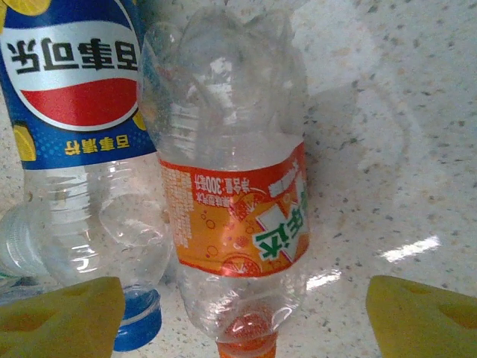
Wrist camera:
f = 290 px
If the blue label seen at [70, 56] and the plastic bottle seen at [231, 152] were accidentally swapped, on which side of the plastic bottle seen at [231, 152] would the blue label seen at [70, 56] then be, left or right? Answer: right
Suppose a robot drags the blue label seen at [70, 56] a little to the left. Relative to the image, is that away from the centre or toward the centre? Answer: away from the centre
